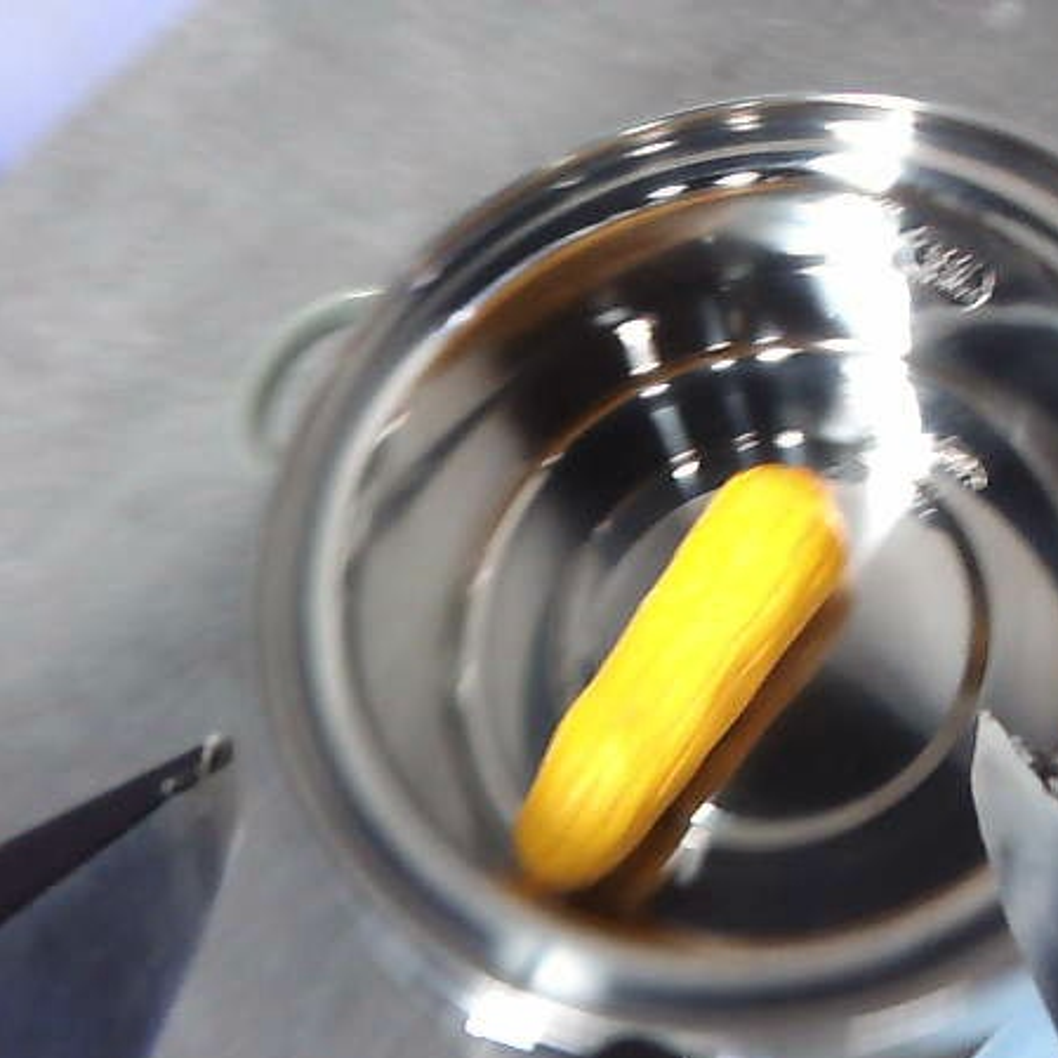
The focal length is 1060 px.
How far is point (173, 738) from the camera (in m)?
0.413
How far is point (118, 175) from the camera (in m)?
0.569
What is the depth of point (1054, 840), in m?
0.113
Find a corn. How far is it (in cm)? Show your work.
Pixel: (752, 571)
Opposite edges: (526, 874), (821, 480)
Apparent span = √((821 - 526)² + (874 - 480)²) = 492 px
True span ≈ 13.3 cm
Distance from the camera = focal length · true span / apparent span = 1060 · 13.3 / 492 = 28.7 cm
